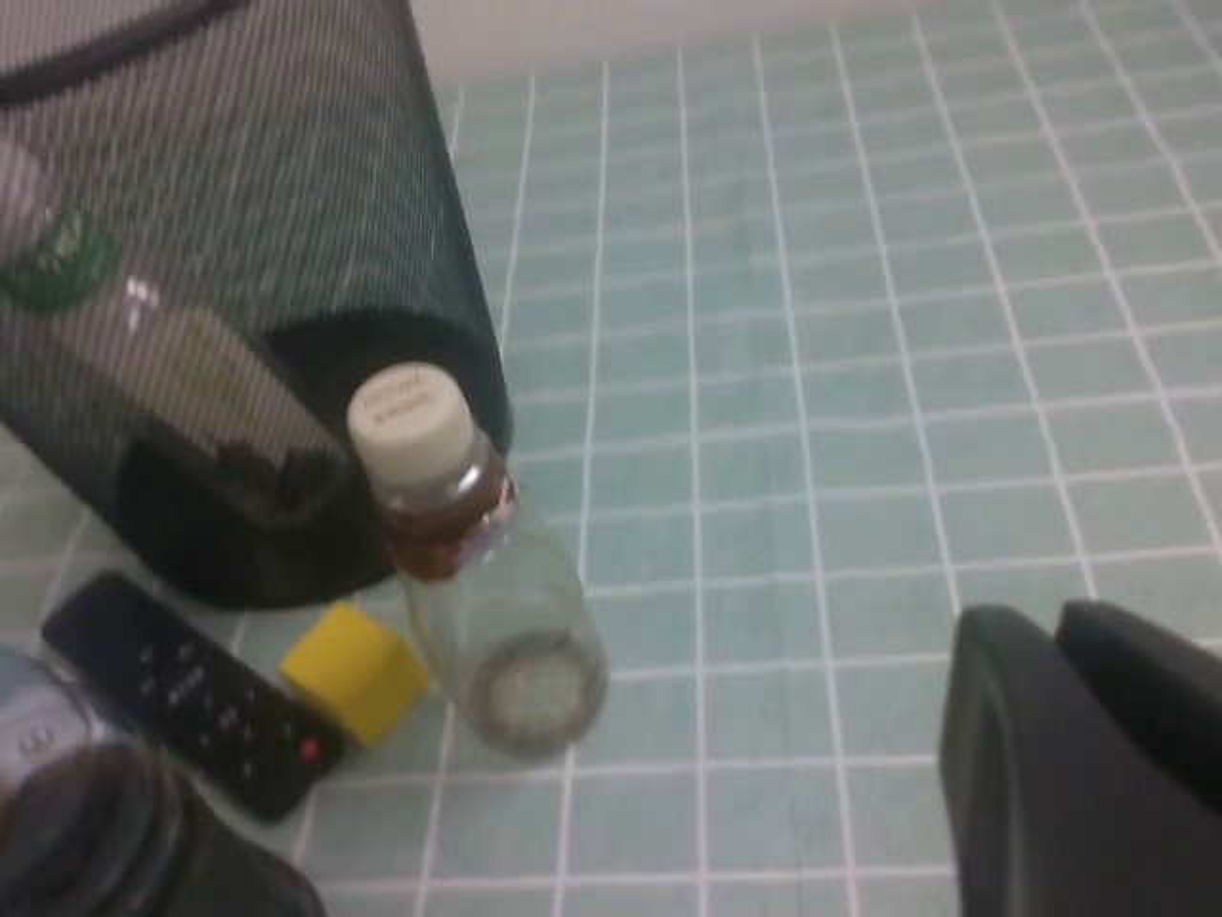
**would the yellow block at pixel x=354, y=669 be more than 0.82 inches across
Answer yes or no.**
Yes

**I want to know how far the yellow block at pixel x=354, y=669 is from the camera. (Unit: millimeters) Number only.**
420

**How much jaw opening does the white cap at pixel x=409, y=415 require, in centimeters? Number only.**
3.2

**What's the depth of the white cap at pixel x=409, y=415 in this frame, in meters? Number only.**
0.317

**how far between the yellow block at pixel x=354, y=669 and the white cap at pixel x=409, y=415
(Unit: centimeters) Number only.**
13.9

